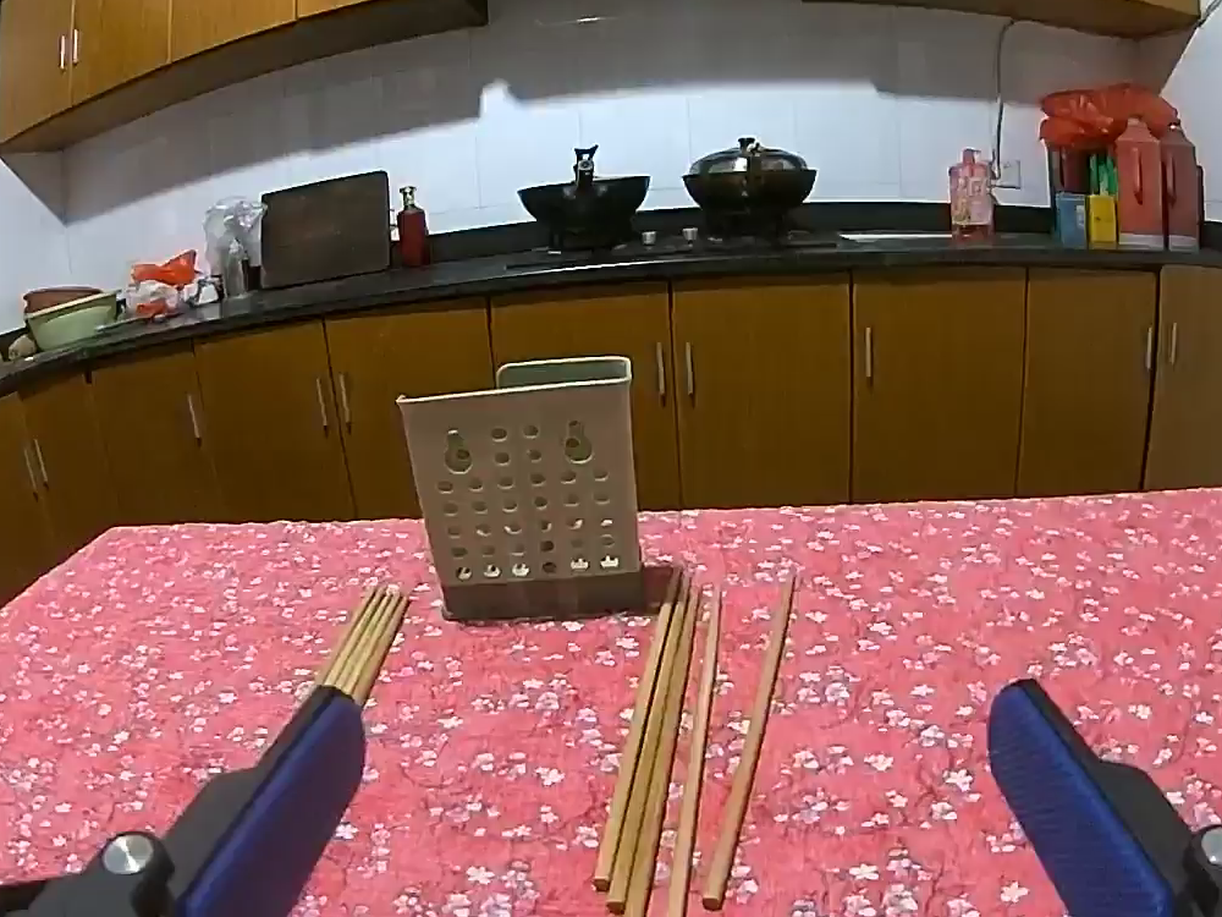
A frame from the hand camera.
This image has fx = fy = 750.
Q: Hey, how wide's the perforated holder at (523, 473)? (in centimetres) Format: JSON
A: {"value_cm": 12.8}
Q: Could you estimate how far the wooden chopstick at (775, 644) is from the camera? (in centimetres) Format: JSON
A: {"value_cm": 40.6}
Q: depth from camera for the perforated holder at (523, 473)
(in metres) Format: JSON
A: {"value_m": 0.423}
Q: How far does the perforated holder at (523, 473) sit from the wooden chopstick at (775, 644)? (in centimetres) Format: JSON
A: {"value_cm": 17.1}
